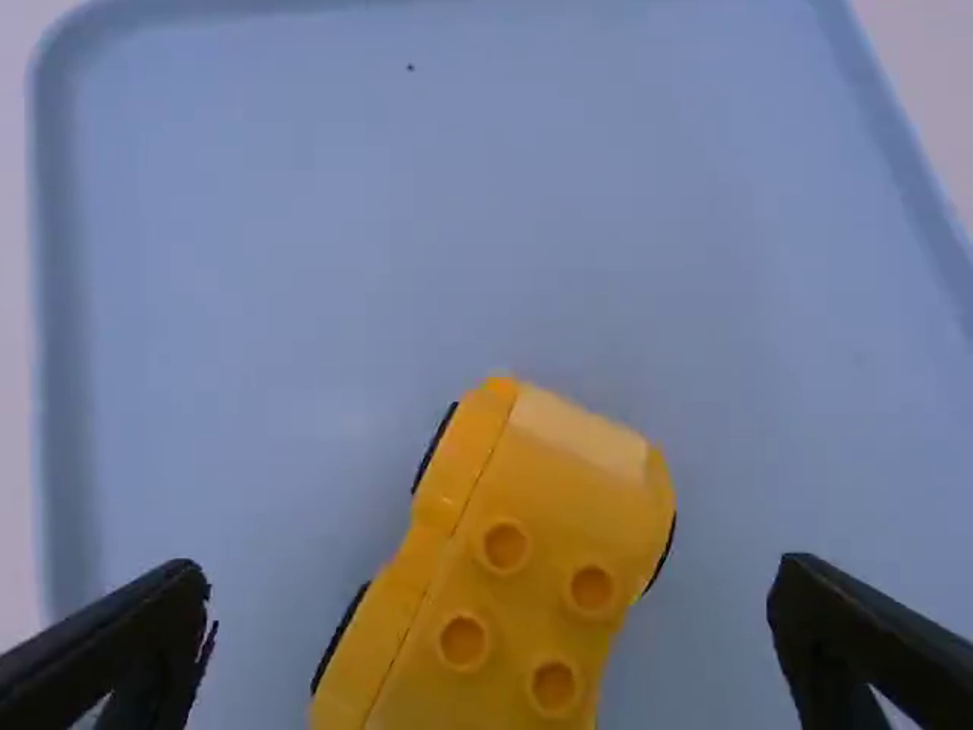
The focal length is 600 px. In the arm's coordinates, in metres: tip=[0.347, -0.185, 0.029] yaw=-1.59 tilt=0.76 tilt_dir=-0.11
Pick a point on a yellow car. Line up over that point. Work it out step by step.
Yellow car: pixel (525, 610)
Where the gripper would land: (485, 585)
Gap right in the picture ≈ 0.008 m
Gap up in the picture ≈ -0.005 m
Picture right, in the arm's axes = (cos(yaw), sin(yaw)) = (cos(-1.59), sin(-1.59)) = (-0.019, -1.000)
Picture up, in the arm's axes = (-sin(yaw), cos(yaw)) = (1.000, -0.019)
Move = gap right * picture right + gap up * picture up = 0.008 * (-0.019, -1.000) + (-0.005) * (1.000, -0.019) = (-0.005, -0.008) m
New position = tip + move = (0.347, -0.185) + (-0.005, -0.008) = (0.342, -0.193) m
Distance to move = sqrt((-0.005)^2 + (-0.008)^2) = 0.009 m
Lined up to begin with (within 0.02 m)? 0.009 < 0.02, so yes
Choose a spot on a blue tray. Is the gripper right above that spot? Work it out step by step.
Blue tray: pixel (306, 228)
Where the gripper would land: (485, 585)
Gap right in the picture ≈ -0.051 m
Gap up in the picture ≈ 0.103 m
Picture right, in the arm's axes = (cos(yaw), sin(yaw)) = (cos(-1.59), sin(-1.59)) = (-0.019, -1.000)
Picture up, in the arm's axes = (-sin(yaw), cos(yaw)) = (1.000, -0.019)
Move = gap right * picture right + gap up * picture up = -0.051 * (-0.019, -1.000) + 0.103 * (1.000, -0.019) = (0.104, 0.049) m
New position = tip + move = (0.347, -0.185) + (0.104, 0.049) = (0.451, -0.136) m
Distance to move = sqrt(0.104^2 + 0.049^2) = 0.115 m
Lined up (within 0.02 m)? 0.115 >= 0.02, so no
